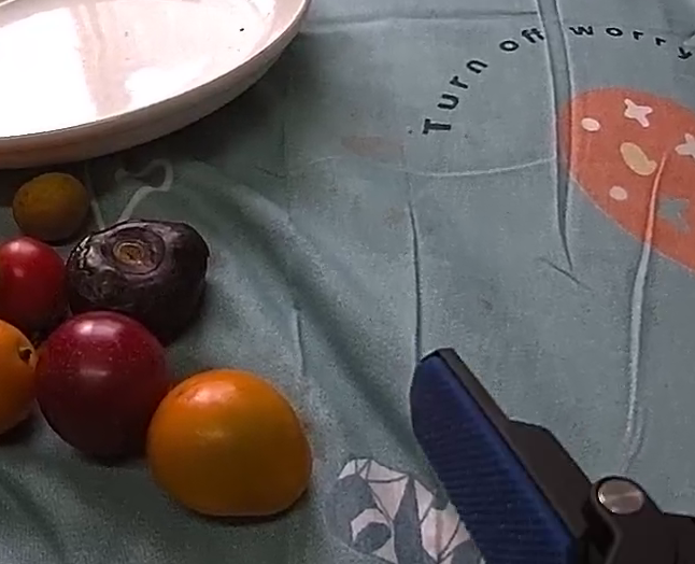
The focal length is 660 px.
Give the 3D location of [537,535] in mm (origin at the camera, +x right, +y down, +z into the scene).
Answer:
(27, 33, 82)

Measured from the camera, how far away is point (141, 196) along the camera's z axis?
0.243 metres

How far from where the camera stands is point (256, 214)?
9.31 inches

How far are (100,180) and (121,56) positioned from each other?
9.8 cm

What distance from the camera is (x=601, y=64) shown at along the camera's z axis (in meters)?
0.298

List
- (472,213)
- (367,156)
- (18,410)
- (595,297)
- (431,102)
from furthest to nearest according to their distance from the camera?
(431,102), (367,156), (472,213), (595,297), (18,410)

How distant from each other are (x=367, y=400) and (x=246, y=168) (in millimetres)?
112

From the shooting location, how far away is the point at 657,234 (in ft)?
0.746

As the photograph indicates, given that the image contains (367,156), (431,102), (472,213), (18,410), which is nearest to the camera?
(18,410)

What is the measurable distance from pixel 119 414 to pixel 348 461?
62mm

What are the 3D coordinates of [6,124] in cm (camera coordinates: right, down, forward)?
(-15.3, -7.0, 26.5)

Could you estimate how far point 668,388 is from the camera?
0.622 ft

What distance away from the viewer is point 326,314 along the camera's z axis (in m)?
0.209

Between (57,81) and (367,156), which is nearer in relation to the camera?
(367,156)

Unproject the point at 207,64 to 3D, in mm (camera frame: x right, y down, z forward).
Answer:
(-66, -105, 302)

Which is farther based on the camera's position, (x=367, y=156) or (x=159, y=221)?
(x=367, y=156)

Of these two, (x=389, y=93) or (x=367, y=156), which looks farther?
(x=389, y=93)

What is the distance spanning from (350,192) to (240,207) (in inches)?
1.62

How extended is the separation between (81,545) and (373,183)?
0.161 metres

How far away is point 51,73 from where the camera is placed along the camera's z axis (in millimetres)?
297

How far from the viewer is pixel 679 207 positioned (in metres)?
0.236

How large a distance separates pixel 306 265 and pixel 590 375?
0.329 ft

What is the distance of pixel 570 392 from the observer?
0.625 ft
